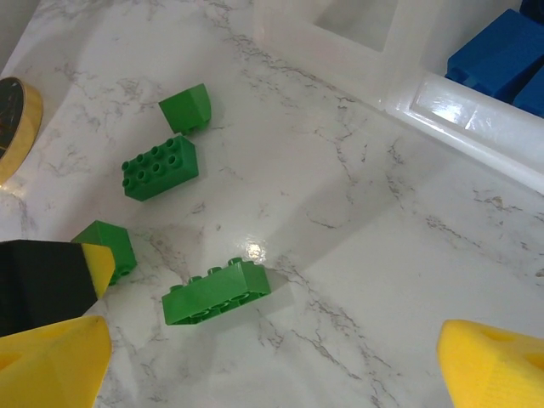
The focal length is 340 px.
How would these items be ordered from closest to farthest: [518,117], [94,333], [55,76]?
[94,333] → [518,117] → [55,76]

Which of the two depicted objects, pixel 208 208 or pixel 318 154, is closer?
pixel 318 154

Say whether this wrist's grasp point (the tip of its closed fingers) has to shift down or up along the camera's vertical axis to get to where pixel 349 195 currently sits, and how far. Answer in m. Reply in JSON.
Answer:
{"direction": "up", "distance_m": 0.043}

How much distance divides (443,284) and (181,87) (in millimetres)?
274

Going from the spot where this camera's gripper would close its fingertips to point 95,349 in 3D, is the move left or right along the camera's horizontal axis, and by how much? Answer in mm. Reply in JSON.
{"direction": "left", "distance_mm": 47}

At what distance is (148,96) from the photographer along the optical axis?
336 mm

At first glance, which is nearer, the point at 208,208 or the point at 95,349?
the point at 95,349

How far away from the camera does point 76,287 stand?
19.0cm

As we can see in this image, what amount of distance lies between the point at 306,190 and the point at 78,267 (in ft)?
0.49

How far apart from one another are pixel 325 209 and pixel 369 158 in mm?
44

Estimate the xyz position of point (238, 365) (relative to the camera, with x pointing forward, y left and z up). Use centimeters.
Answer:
(21.7, 2.2, -10.4)

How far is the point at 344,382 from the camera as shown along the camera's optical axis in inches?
7.41

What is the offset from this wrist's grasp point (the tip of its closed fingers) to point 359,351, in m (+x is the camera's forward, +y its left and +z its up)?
(0.096, -0.049, -0.046)

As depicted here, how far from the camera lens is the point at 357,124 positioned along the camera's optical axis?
23.0 cm

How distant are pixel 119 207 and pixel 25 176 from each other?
175mm

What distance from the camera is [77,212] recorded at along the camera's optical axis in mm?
331

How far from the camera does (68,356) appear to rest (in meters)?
0.08

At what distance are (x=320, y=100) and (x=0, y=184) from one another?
40.2 cm

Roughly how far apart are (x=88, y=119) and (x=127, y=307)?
0.22 meters

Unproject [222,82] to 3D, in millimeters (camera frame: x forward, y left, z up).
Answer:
(297, 44, 110)

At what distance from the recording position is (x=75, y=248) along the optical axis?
0.19m

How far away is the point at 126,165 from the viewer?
11.35 inches

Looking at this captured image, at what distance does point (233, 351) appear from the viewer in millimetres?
221

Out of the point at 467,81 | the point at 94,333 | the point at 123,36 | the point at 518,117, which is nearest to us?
the point at 94,333

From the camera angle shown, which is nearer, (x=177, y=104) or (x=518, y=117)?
(x=518, y=117)

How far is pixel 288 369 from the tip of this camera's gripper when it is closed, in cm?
12.7

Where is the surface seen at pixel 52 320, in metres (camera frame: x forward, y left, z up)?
(0.178, 0.118, -0.061)
